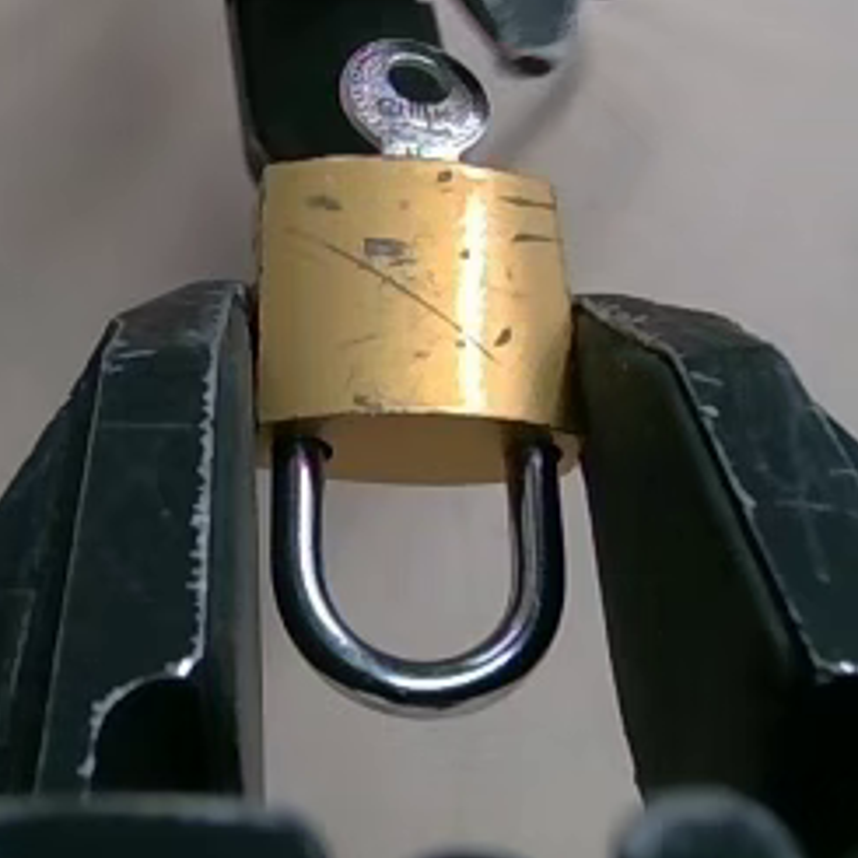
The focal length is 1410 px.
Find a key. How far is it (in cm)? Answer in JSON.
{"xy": [404, 92], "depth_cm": 14.6}
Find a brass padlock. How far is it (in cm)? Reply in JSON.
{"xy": [411, 344], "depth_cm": 9.9}
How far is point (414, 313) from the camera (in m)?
0.101
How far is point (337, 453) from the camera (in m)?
0.105
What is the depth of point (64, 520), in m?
0.071
